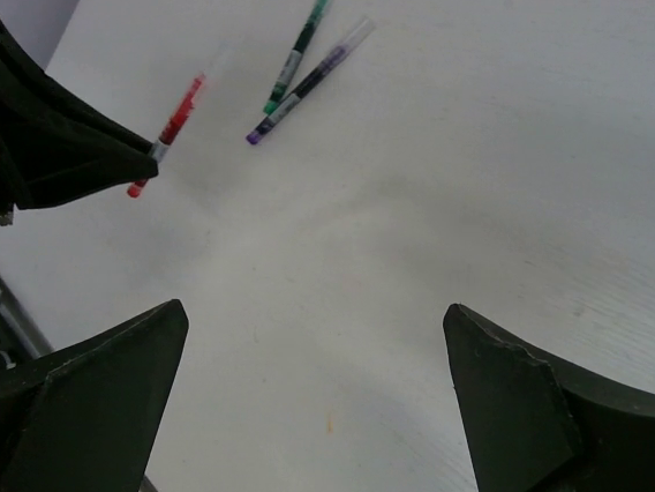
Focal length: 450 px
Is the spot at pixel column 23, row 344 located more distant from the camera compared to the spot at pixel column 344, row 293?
yes
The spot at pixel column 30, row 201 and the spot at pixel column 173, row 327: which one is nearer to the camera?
the spot at pixel column 173, row 327
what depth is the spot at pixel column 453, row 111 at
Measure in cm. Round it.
31 cm
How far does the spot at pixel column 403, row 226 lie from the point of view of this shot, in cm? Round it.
31 cm
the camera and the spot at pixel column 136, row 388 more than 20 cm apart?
no
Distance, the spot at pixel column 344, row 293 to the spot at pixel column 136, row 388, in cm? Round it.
22 cm
